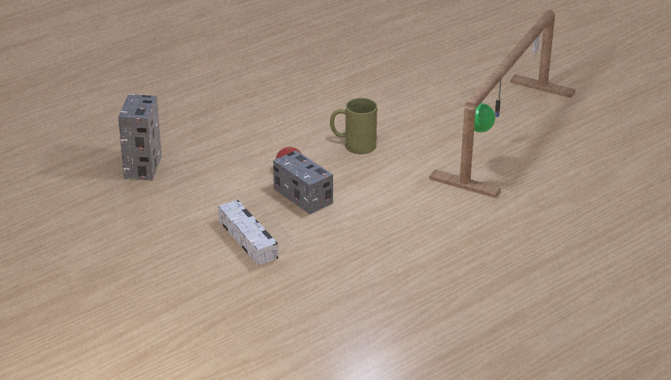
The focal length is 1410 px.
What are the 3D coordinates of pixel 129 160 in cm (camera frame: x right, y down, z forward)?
(-45.8, -6.6, 313.6)

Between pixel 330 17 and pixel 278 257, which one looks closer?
pixel 278 257

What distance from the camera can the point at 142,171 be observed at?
10.334 feet

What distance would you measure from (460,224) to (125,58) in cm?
108.5

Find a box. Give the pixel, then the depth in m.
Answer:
(303, 182), 3.029 m

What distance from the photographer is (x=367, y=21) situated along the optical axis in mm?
3805

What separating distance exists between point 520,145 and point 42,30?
1.333 m

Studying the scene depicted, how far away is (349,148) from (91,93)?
684mm

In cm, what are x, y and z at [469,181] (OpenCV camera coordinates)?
(29.8, -1.8, 313.9)

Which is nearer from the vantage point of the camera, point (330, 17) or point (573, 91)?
point (573, 91)

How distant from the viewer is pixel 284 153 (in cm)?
315.5

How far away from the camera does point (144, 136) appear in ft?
10.161

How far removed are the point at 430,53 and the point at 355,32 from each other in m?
0.224

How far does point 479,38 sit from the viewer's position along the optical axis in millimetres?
3731

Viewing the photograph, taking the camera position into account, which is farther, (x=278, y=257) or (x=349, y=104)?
(x=349, y=104)

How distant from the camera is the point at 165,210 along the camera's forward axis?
3066 millimetres

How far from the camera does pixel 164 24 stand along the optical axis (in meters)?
3.782

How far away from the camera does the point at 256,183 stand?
3155mm
